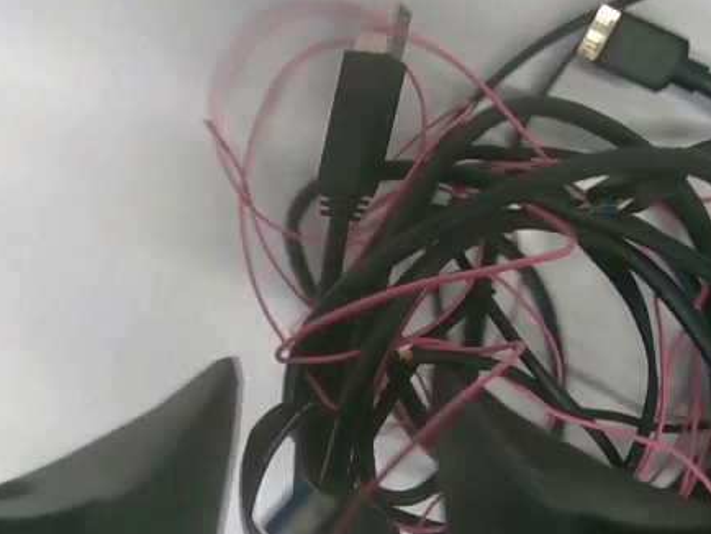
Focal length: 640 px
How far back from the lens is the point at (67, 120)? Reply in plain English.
It's about 203 mm away.

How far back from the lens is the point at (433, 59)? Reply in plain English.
It's about 195 mm away.

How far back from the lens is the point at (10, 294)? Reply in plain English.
It's about 217 mm away.

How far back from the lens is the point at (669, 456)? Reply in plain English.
It's about 210 mm away.

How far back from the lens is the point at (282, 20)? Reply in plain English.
It's about 194 mm away.

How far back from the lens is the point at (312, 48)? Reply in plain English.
It's about 195 mm away.

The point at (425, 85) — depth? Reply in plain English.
Approximately 197 mm.

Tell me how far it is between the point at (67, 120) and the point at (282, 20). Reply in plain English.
approx 75 mm

